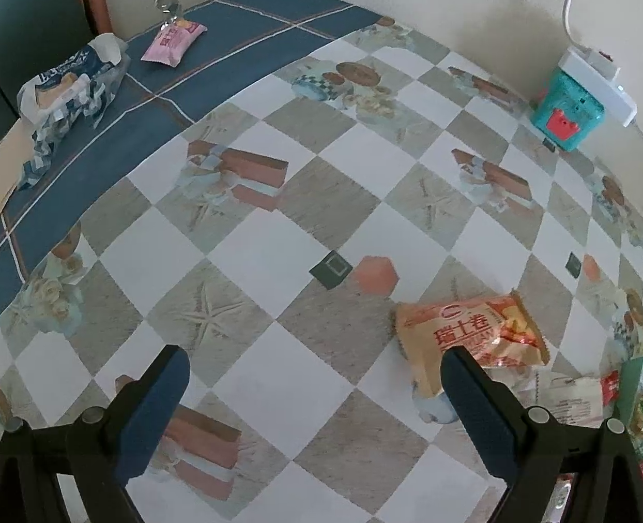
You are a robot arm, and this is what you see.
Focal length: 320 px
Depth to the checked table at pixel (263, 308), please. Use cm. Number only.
20.4
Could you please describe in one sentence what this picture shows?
A two-fingered gripper is held over a surface with a grey and white checked pattern, with an orange packet near its jaws, a small pink packet and a crumpled blue and white wrapper at the upper left, and a turquoise object at the upper right.
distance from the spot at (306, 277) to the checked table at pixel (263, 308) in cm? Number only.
3.6
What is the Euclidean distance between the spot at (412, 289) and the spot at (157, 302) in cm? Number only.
17.9
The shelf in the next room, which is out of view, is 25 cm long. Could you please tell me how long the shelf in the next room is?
The shelf in the next room is 25 cm long.
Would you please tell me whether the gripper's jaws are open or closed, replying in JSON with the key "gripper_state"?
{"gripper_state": "open"}
